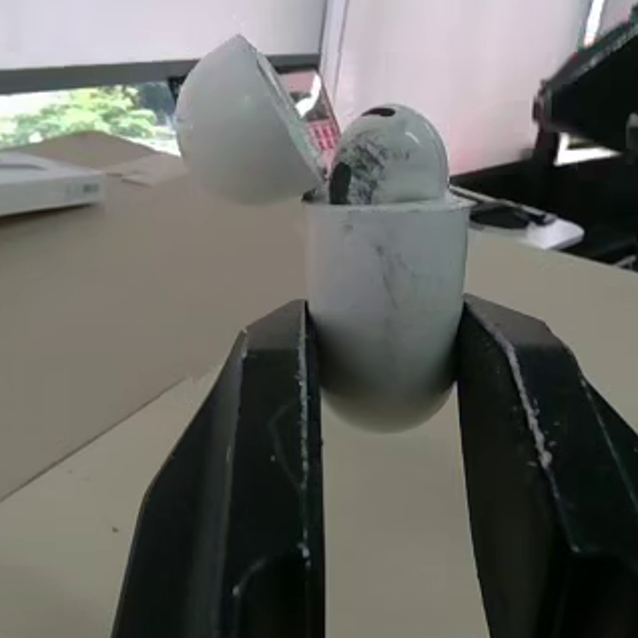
Operator: Tell me how far into the scene the lid sits, measured from the camera.
Robot: 0.095 metres.
Operator: Tell me how far into the scene the earbud sits, measured from the camera.
Robot: 0.091 metres.
Operator: How far do you reckon the lid at column 247, row 147 is from the earbud at column 390, row 157?
Robot: Estimated: 0.017 metres.
Operator: Can you estimate how wide the earbud actually is?
Robot: It measures about 0.013 metres.
Operator: Edge to edge, how wide is the lid?
Robot: 0.015 metres or so.
